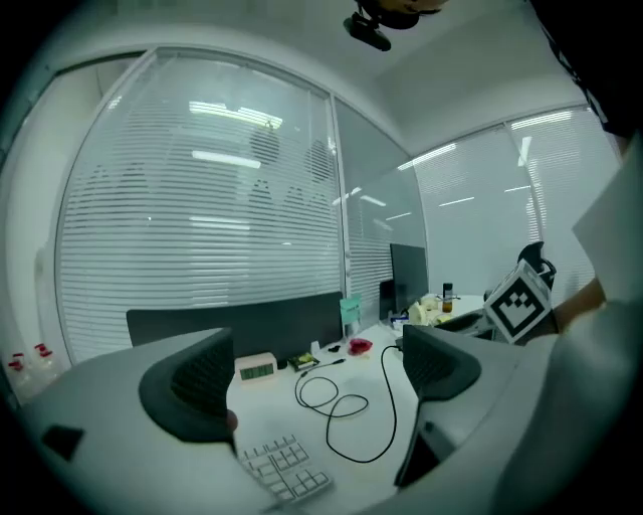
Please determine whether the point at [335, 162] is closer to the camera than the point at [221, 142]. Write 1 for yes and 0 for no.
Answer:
0
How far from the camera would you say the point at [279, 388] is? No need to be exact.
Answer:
Close to 0.41 m.
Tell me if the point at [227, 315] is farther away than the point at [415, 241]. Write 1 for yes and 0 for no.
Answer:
0
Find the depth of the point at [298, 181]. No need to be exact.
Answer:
Around 0.71 m.
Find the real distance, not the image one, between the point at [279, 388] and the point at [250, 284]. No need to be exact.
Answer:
That's roughly 0.39 m.
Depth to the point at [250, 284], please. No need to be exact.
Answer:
0.54 m.
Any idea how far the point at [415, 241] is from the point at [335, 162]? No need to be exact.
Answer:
I get 1.16 m.
